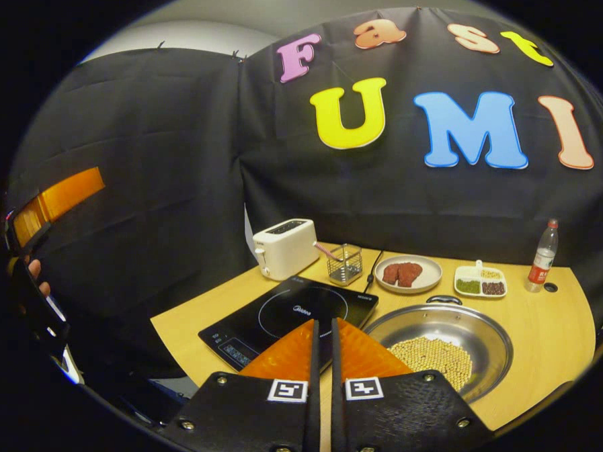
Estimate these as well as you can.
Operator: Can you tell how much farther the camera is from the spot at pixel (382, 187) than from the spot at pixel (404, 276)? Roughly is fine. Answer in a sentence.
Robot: That's about 182 millimeters.
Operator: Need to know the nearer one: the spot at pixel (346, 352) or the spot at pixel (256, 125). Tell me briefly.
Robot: The spot at pixel (346, 352), by the look of it.
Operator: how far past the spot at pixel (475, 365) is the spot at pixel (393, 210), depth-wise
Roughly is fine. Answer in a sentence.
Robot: Depth difference is 535 millimeters.
